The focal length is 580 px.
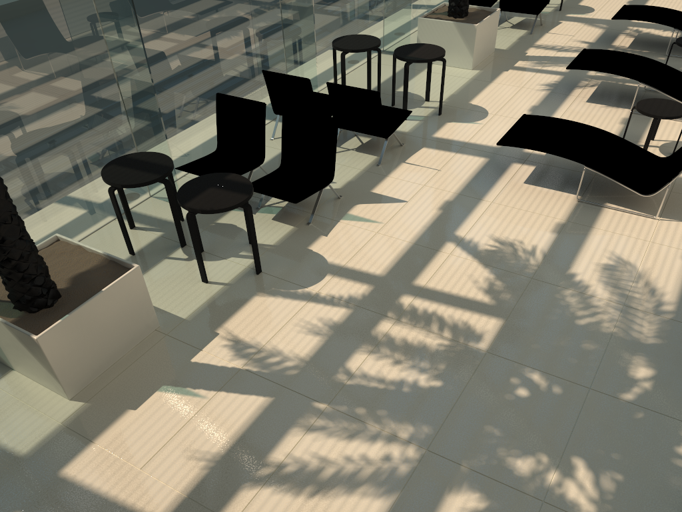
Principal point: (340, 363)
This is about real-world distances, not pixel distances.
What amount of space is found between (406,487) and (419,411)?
2.22ft

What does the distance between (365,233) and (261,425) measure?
8.78 ft

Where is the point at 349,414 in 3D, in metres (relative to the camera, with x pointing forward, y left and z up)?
(4.31, -0.06, -0.37)

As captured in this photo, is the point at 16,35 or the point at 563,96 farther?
the point at 563,96

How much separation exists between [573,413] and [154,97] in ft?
15.9

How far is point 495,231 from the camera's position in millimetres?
5977

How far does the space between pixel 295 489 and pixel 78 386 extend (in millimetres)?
1973

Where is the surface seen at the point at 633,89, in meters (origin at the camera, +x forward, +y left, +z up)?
(8.52, -4.29, 4.02)

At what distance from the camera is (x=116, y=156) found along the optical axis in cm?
613

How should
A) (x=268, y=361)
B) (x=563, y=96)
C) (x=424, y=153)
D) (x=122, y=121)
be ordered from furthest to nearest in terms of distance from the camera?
(x=563, y=96) > (x=424, y=153) > (x=122, y=121) > (x=268, y=361)

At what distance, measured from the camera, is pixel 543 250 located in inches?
225

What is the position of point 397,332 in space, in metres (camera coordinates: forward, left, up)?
(4.93, -0.48, 0.27)

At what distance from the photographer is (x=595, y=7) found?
11600 millimetres

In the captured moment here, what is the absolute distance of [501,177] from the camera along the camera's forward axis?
679 centimetres

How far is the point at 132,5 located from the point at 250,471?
4276mm

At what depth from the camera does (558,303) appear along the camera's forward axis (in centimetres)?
513

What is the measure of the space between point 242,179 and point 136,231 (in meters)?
1.57

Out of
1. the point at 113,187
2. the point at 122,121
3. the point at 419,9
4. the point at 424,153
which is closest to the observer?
the point at 113,187

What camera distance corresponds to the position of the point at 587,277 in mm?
5378

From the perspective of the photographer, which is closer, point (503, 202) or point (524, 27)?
point (503, 202)

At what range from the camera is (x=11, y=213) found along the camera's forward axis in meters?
3.89

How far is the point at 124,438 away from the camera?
13.8 ft

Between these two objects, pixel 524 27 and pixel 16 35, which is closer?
pixel 16 35
